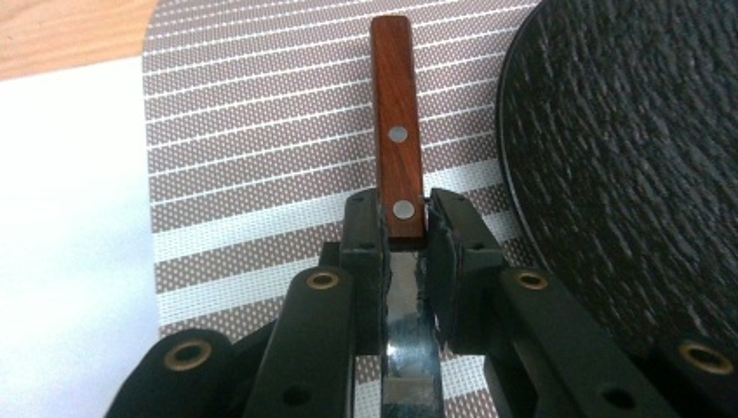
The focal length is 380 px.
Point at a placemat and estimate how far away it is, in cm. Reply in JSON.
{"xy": [260, 119], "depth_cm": 15.9}
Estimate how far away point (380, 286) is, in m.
0.078
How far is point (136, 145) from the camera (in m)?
0.154
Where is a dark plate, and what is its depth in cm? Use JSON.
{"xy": [618, 89], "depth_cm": 15.4}
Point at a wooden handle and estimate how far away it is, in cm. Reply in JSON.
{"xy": [392, 72], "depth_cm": 11.6}
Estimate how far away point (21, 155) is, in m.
0.151
